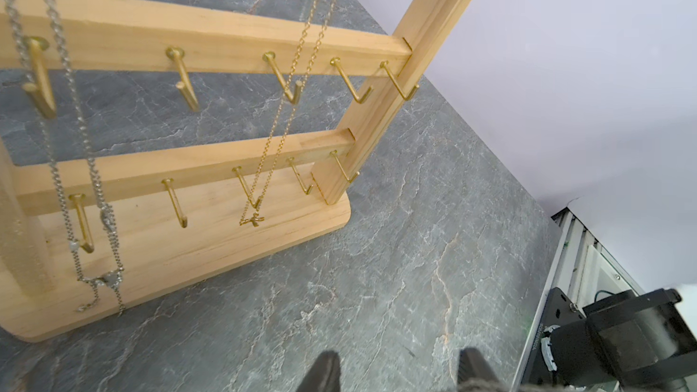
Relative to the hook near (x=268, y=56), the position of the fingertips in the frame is lower.
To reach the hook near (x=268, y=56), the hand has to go left.
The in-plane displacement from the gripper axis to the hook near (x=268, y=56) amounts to 63 millimetres left and 71 millimetres up.
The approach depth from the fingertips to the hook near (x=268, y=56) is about 108 millimetres.
